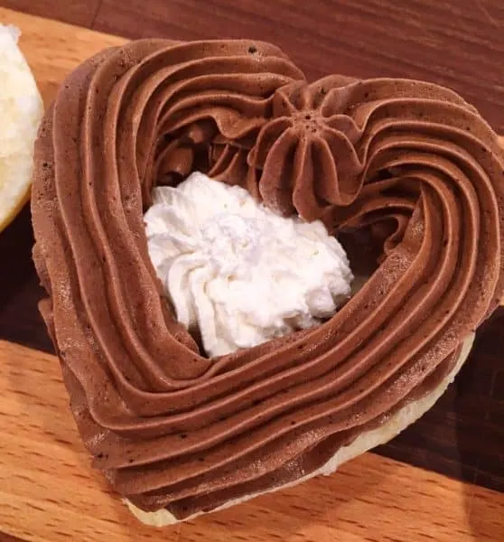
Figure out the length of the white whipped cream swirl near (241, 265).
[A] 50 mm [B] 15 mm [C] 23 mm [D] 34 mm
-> D
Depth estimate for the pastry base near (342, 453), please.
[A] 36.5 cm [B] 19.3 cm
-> B
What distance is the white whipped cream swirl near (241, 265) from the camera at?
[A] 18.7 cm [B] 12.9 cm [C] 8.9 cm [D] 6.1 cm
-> A
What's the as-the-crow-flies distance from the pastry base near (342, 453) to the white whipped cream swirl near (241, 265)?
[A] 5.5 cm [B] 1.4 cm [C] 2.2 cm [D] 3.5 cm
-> D
